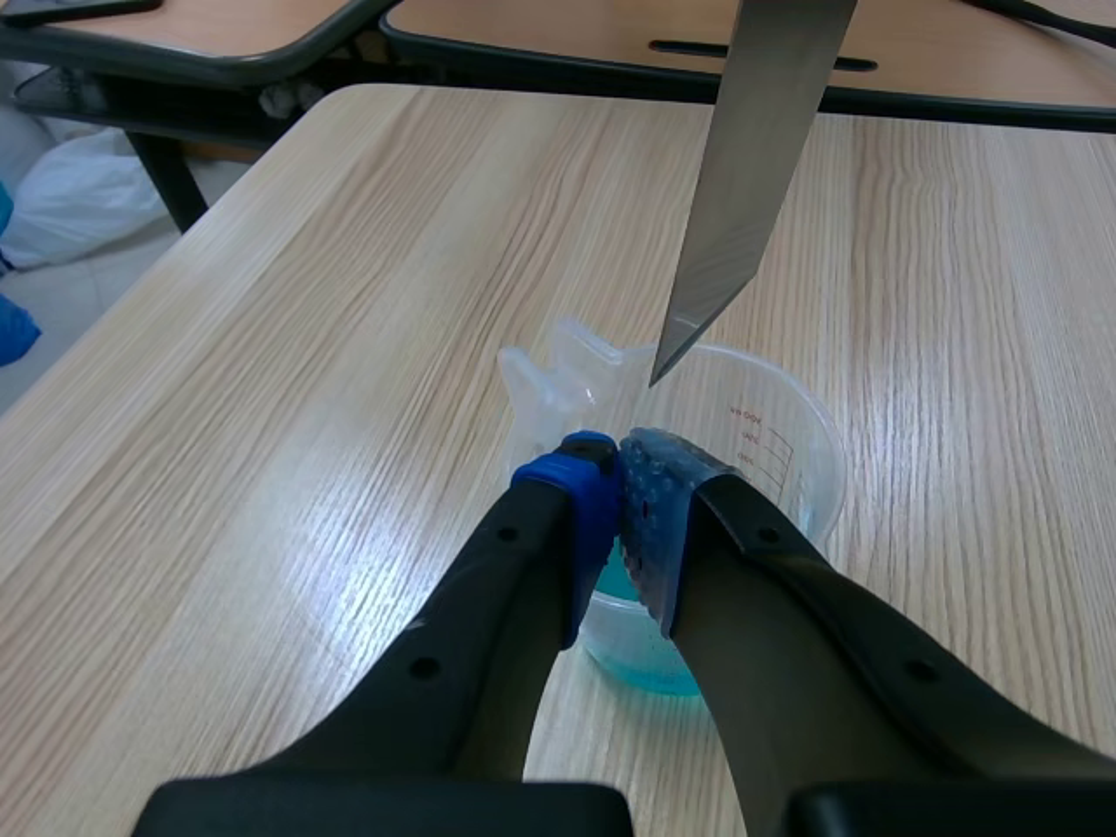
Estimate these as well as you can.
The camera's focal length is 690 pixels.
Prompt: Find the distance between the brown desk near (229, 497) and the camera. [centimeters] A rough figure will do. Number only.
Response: 30

